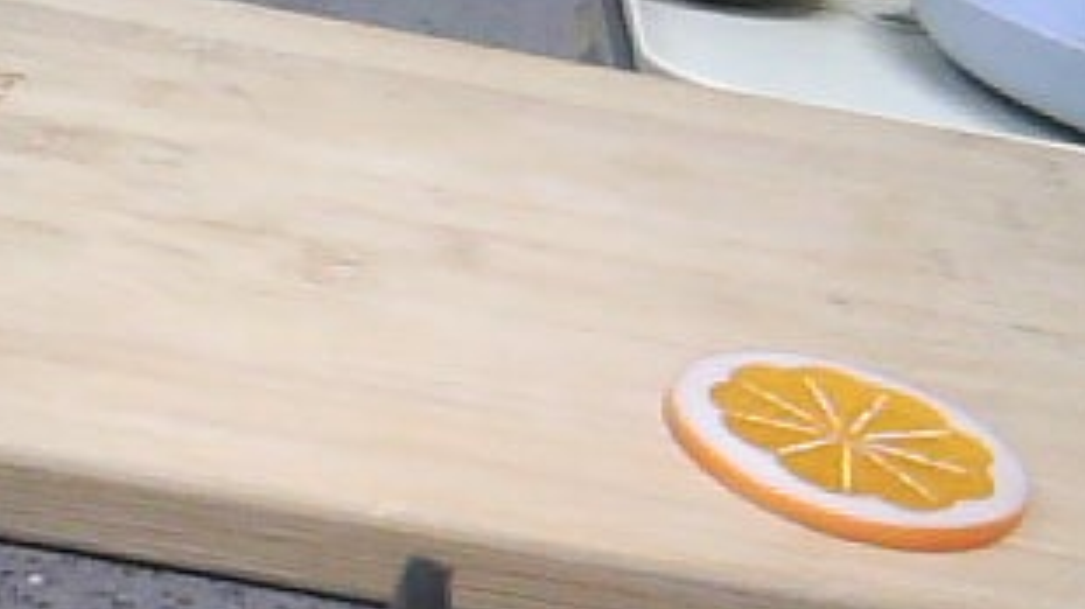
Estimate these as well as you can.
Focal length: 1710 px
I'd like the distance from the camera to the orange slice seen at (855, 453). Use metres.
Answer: 0.278 meters.
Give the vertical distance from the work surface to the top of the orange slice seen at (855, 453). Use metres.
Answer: 0.021 meters.
